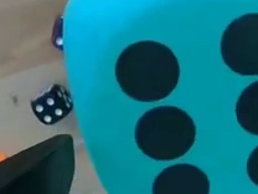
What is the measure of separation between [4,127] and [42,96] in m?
0.032

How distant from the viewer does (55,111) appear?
188 millimetres

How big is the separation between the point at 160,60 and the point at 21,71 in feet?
0.353

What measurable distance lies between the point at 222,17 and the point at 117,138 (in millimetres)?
43

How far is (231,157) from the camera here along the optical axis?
0.113m

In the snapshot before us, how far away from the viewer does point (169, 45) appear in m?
0.103

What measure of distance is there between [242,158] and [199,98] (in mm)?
23

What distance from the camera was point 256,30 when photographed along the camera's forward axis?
0.329 feet

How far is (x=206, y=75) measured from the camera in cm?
10.5

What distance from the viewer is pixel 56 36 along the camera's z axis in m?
0.177

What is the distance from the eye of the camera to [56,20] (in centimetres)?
17.8

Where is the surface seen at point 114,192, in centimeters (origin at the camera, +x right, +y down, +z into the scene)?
(-0.4, 2.7, 11.9)

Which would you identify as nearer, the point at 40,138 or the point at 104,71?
the point at 104,71

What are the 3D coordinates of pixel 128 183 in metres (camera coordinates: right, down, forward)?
(0.000, 0.025, 0.118)

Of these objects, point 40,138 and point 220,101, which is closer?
point 220,101

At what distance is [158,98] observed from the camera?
10.8 centimetres
